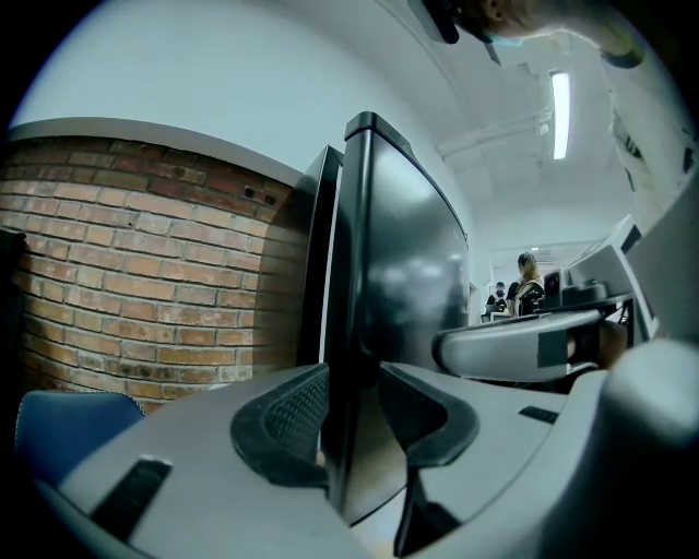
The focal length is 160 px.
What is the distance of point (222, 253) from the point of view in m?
0.42

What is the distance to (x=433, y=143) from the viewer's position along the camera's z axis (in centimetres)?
137.9

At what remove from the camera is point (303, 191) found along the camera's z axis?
7.84 inches

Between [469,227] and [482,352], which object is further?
[469,227]

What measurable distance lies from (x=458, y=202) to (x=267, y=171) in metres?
2.18

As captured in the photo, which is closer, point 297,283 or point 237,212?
point 297,283

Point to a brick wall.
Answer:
(142,273)

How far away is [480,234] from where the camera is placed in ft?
7.97

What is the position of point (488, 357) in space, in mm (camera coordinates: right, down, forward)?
(78, 43, 73)

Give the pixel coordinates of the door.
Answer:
(404, 273)

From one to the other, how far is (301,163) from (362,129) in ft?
1.44

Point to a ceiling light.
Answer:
[560, 98]

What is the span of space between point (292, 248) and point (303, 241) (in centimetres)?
3.7

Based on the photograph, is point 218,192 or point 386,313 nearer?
point 386,313

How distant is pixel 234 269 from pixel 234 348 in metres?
0.25

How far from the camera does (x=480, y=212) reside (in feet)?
7.85

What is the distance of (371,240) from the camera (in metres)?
0.12

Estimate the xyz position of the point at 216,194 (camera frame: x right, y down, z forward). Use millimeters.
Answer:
(-421, -276, 395)

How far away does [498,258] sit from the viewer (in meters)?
2.26

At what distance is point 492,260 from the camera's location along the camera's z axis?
2352 mm
